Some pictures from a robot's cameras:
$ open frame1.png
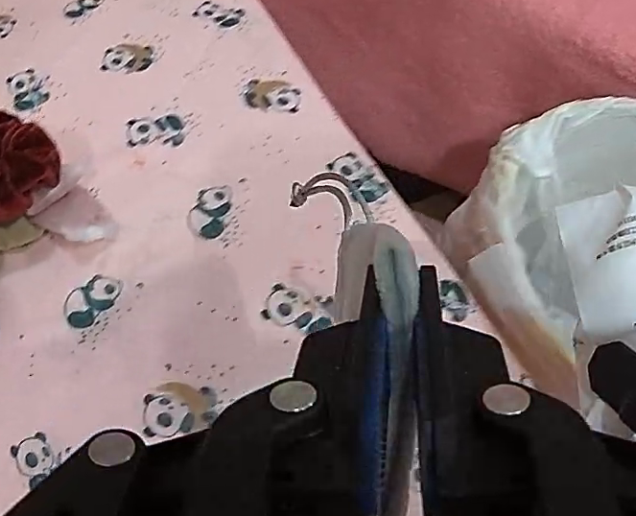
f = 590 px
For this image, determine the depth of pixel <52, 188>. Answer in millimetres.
~258 mm
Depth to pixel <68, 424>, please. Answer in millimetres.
~244 mm
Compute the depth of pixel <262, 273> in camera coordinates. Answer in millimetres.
~292 mm
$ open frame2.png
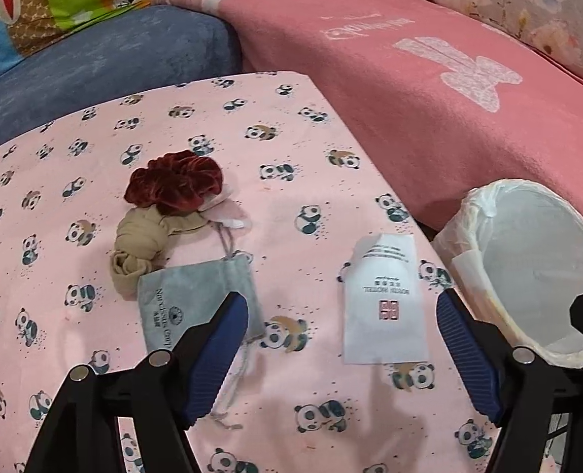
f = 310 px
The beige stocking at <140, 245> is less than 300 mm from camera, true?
Yes
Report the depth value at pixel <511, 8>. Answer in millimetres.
~572 mm
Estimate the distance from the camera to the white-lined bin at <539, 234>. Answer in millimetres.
~343 mm
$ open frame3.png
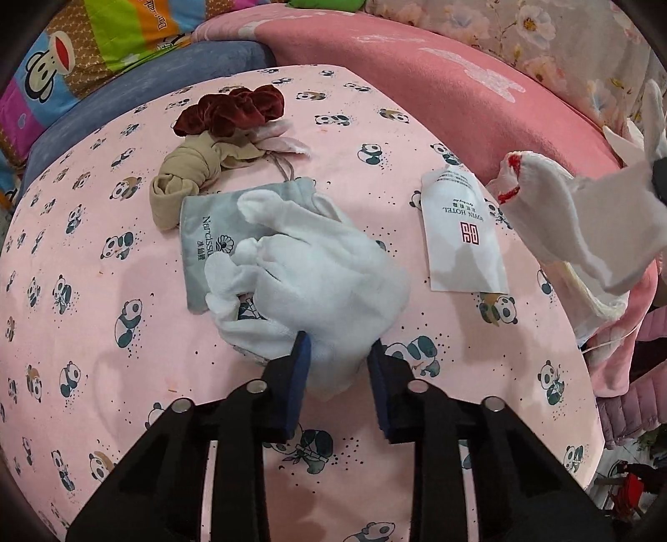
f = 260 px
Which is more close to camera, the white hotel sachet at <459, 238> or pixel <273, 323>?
Pixel <273, 323>
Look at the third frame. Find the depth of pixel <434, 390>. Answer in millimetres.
~75 mm
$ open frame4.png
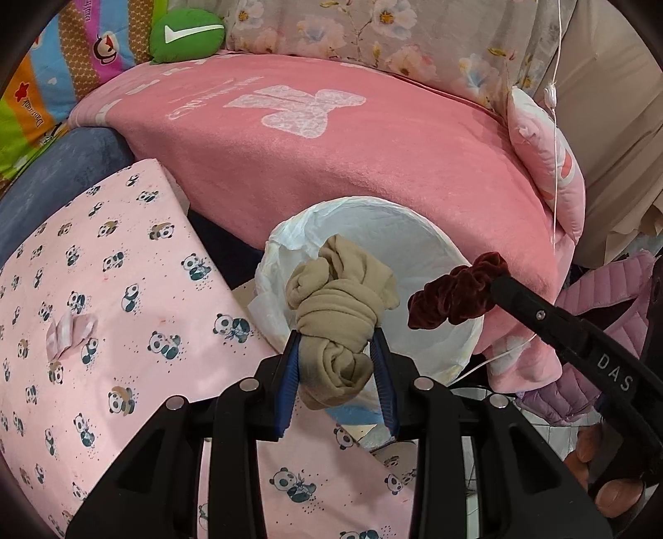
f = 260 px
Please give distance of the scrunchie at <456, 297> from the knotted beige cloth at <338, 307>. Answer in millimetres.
~73 mm
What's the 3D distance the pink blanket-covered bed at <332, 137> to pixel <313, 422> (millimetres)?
~364 mm
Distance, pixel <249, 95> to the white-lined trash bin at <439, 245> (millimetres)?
~458 mm
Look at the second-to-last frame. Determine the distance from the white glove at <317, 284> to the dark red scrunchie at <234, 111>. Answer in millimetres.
~124 mm
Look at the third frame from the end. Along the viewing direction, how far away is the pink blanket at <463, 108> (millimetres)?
~354 mm
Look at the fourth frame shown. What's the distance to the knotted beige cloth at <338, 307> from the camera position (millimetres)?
~113 mm
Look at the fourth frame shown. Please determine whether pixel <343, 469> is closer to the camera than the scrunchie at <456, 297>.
No
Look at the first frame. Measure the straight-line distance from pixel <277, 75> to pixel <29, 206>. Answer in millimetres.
~182 mm
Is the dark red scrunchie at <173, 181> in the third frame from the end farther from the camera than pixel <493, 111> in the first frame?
No
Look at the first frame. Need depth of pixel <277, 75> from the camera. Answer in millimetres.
~361 mm
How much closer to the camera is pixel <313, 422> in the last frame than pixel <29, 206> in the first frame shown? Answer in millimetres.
69 mm
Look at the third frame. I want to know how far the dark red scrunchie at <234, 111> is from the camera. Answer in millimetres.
~130 mm
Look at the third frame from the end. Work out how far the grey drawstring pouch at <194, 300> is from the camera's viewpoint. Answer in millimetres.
~229 mm
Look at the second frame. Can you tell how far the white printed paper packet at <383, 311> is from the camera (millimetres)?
~231 mm
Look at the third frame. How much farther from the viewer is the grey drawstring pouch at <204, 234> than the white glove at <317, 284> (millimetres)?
~34 mm
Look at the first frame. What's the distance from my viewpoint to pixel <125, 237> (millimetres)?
~293 mm
